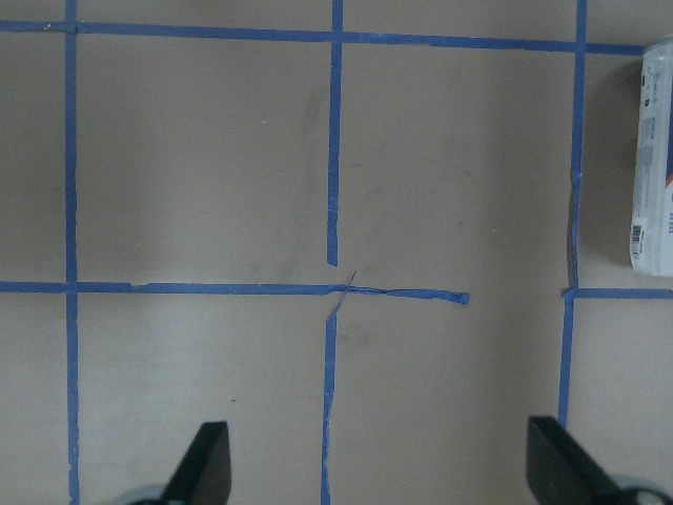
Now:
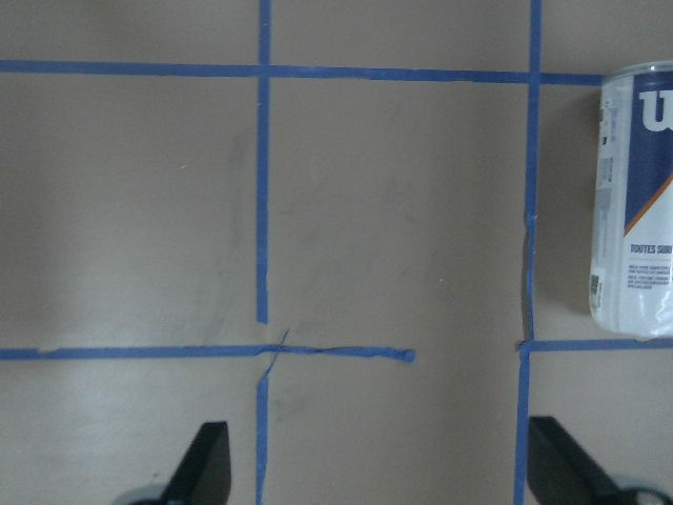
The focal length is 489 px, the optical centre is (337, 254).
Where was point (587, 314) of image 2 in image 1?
[627, 262]
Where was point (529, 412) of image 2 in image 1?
[572, 354]
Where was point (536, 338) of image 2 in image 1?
[580, 285]
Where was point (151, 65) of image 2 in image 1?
[240, 31]
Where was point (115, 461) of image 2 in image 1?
[196, 388]
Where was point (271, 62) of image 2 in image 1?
[344, 29]
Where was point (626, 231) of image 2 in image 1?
[667, 183]
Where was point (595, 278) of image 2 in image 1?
[637, 227]
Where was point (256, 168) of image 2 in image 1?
[329, 125]
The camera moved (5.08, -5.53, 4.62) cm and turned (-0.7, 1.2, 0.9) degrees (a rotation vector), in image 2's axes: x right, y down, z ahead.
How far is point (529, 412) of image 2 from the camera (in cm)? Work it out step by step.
In image 1: (572, 354)
Lens distortion: small
Without the rotation = (572, 354) rotated by (0.7, -1.2, -0.9) degrees = (560, 343)
Shift in y = 343 - 412 = -69 px
Pixels from centre = 343 - 254 = 89 px
Depth = (focal length * move down - pixels from centre * move ahead) / shift = (489 * (-5.53) - 89 * 4.62) / (-69) = (-2704.17 - 411.18) / (-69) = -3115.35 / (-69) = 45.1 cm
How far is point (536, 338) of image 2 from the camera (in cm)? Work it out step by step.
In image 1: (580, 285)
Lens distortion: small
Without the rotation = (580, 285) rotated by (0.7, -1.2, -0.9) degrees = (568, 275)
Shift in y = 275 - 338 = -63 px
Pixels from centre = 275 - 254 = 21 px
Depth = (focal length * move down - pixels from centre * move ahead) / shift = (489 * (-5.53) - 21 * 4.62) / (-63) = (-2704.17 - 97.02) / (-63) = -2801.19 / (-63) = 44.5 cm
